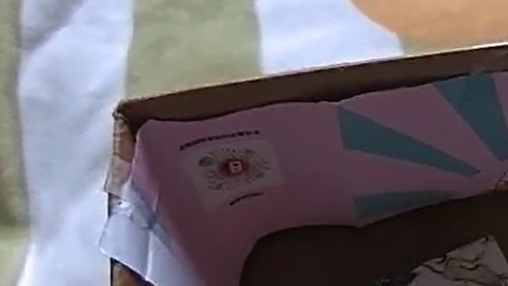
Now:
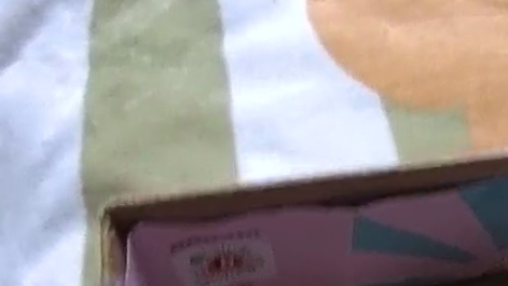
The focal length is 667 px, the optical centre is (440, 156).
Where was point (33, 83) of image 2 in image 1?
[82, 43]
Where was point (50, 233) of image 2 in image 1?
[94, 173]
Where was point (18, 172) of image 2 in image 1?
[66, 121]
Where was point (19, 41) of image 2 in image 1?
[69, 7]
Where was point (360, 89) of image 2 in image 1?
[380, 30]
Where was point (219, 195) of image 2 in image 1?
[215, 89]
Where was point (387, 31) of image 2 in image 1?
out of view
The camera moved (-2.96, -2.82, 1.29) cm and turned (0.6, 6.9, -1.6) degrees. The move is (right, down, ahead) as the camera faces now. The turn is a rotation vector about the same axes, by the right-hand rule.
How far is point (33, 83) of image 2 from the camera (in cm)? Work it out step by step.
Match in image 1: (82, 43)
Lens distortion: too large to triangulate
Depth by eye ≈ 27.8 cm
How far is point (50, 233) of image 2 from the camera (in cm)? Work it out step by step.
Match in image 1: (94, 173)
Lens distortion: too large to triangulate
Depth by eye ≈ 25.2 cm
